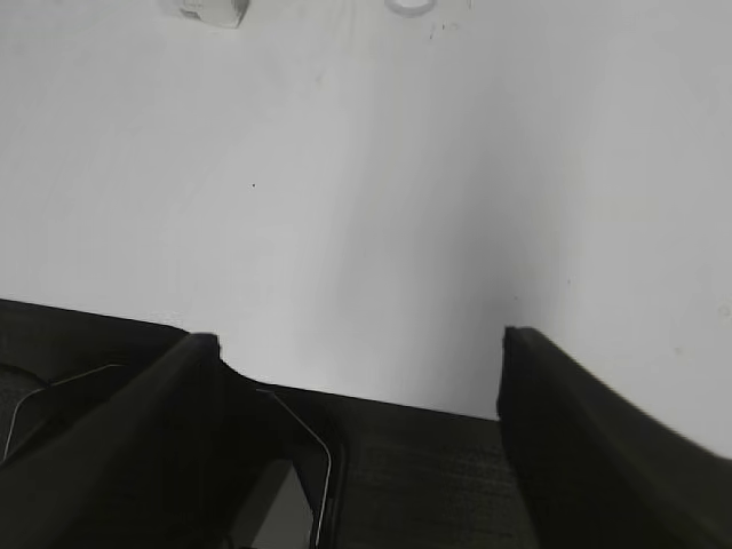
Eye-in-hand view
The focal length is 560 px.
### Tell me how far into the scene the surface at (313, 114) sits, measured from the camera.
34.5 cm

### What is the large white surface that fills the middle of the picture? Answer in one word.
Table

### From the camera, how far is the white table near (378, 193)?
34.0 cm

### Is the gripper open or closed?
It is open.

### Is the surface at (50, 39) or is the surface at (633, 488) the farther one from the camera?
the surface at (50, 39)

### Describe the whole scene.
The photo looks down at a mostly empty white surface with a few small specks and marks on it. Part of a small pale object and part of a pale ring shape show at the top edge, and two dark, blurry gripper fingers reach in from the bottom. Below the edge of the surface it is dark, with some thin cable-like lines and a pale shape at the lower left.

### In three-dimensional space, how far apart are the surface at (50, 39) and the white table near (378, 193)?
22.6 cm

